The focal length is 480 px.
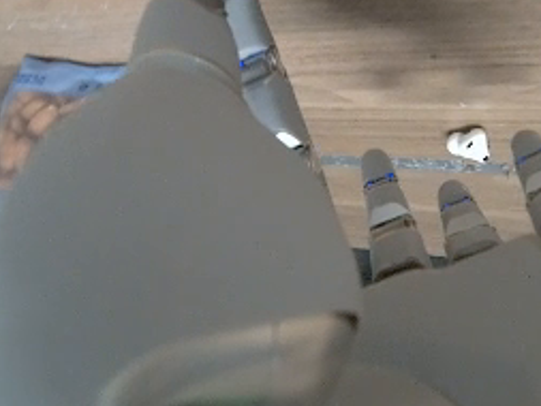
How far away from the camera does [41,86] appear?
27.6cm

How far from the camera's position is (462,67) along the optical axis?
19.9 centimetres

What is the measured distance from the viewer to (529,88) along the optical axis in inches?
7.90

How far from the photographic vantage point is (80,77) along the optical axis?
0.894 ft

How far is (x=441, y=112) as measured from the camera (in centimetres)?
23.9

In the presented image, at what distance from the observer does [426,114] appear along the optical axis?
0.244 meters

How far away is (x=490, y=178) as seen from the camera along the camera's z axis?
303 millimetres

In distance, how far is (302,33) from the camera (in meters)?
0.204

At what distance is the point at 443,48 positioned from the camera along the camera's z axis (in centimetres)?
19.0
